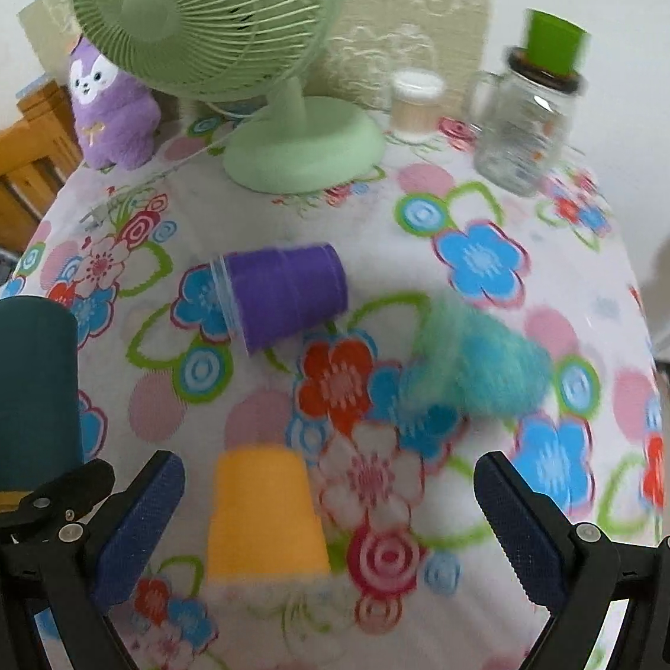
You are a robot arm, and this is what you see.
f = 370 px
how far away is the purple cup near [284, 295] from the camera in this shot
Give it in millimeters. ~218 millimeters.
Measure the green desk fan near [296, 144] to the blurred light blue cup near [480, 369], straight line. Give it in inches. ~11.2 inches.
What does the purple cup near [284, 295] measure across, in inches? ~2.2 inches.
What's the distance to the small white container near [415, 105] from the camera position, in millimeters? ~302 millimeters.
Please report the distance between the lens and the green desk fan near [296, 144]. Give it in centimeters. ~32.5 centimeters.
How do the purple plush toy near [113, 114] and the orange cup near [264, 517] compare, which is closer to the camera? The orange cup.
